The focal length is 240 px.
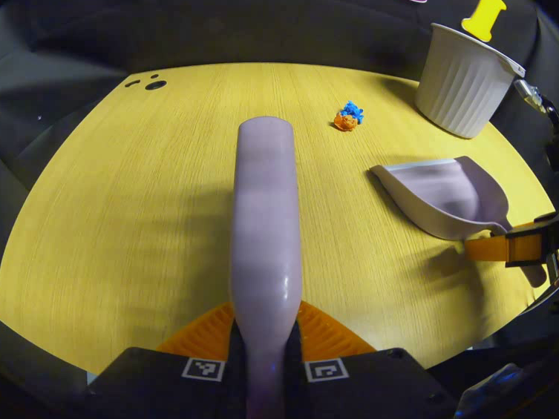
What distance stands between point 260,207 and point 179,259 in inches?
5.60

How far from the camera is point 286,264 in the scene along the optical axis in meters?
0.107

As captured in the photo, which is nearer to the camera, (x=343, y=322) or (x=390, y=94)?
(x=343, y=322)

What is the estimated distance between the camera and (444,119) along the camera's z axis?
0.349 m

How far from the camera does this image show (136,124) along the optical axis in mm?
340

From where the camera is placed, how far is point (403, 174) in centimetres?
28.4

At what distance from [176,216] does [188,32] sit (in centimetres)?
48.1

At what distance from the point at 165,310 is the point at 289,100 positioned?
41.6cm

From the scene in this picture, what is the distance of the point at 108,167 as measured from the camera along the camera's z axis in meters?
0.275

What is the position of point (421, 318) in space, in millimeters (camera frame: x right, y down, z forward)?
(147, 130, 185)

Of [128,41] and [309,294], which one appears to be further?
[128,41]

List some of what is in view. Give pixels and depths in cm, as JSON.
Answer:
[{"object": "broom", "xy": [264, 219], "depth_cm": 11.4}]

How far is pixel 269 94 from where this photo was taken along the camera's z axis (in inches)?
15.91

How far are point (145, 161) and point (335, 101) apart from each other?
356 millimetres

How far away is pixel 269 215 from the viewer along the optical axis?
0.115m

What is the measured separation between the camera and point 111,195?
248 mm

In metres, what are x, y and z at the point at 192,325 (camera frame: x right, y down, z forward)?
(-0.043, 0.069, 0.103)
